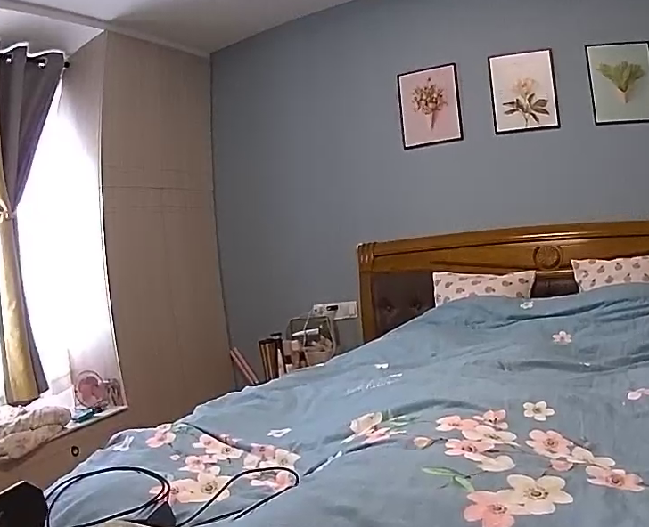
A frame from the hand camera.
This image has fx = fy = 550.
(1) the depth at the surface at (244, 19)?
A: 1.44 m
B: 2.86 m
Solution: B: 2.86 m
(2) What's the camera's distance to the surface at (351, 298)?
A: 4.21 m
B: 2.76 m
C: 6.43 m
Solution: B: 2.76 m
(3) Out of the surface at (558, 405) and the surface at (62, 440), which is closer in?
A: the surface at (558, 405)
B: the surface at (62, 440)
Solution: A: the surface at (558, 405)
(4) Which of the two, the surface at (326, 6) or the surface at (537, 351), is further from the camera?
A: the surface at (537, 351)
B: the surface at (326, 6)
Solution: B: the surface at (326, 6)
